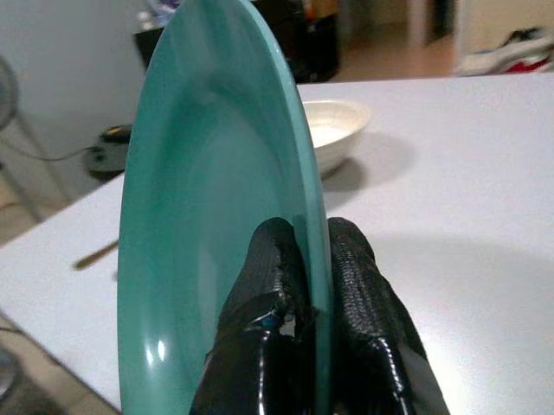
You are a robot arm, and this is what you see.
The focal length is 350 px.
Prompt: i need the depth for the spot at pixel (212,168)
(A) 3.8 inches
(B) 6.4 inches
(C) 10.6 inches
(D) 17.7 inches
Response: (B) 6.4 inches

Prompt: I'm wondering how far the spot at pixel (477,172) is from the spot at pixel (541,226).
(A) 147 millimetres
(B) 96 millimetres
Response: (B) 96 millimetres

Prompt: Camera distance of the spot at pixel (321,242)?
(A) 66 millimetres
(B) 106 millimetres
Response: (A) 66 millimetres

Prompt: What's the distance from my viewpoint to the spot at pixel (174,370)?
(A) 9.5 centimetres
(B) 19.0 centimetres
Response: (B) 19.0 centimetres

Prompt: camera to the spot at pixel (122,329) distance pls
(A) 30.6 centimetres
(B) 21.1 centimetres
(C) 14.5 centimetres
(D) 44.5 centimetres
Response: (B) 21.1 centimetres

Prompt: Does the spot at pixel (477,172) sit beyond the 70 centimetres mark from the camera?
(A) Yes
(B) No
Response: (B) No

